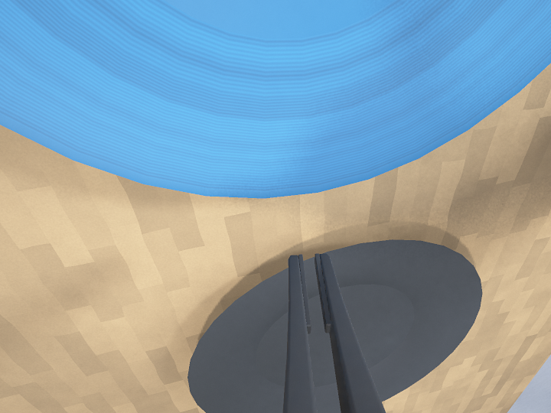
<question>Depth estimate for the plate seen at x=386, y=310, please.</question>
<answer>The plate seen at x=386, y=310 has a depth from the camera of 9.3 inches.</answer>
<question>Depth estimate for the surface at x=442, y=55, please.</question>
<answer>The surface at x=442, y=55 has a depth from the camera of 5.1 inches.</answer>
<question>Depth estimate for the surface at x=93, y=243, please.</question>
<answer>The surface at x=93, y=243 has a depth from the camera of 6.1 inches.</answer>
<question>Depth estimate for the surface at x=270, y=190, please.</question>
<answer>The surface at x=270, y=190 has a depth from the camera of 5.2 inches.</answer>
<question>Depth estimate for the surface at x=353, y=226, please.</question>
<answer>The surface at x=353, y=226 has a depth from the camera of 7.4 inches.</answer>
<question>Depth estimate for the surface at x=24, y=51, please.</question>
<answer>The surface at x=24, y=51 has a depth from the camera of 3.7 inches.</answer>
